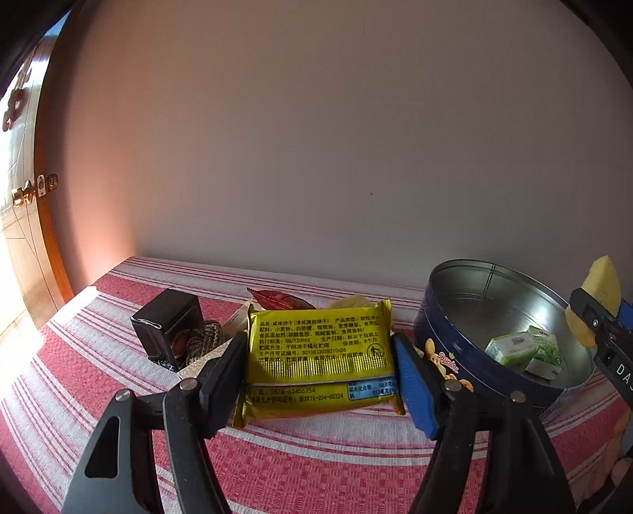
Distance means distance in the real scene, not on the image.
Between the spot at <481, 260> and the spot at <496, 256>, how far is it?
about 33 mm
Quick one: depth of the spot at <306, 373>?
about 94 mm
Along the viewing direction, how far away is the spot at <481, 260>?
about 332 mm
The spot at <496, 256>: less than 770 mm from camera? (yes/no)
yes
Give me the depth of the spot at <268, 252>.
about 376 mm
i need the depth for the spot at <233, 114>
about 287 mm
